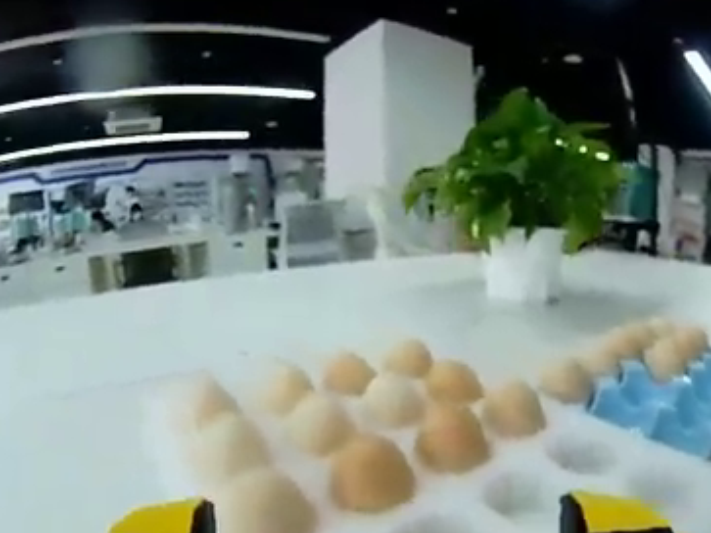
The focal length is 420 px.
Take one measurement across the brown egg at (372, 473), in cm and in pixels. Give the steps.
Actual size ~ 3.7 cm
Edge pixels: (331, 473), (412, 473)
Size in the image = 412 - 331 = 81 px
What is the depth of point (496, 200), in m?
0.60
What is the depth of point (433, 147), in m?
3.46
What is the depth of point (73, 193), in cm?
419.5
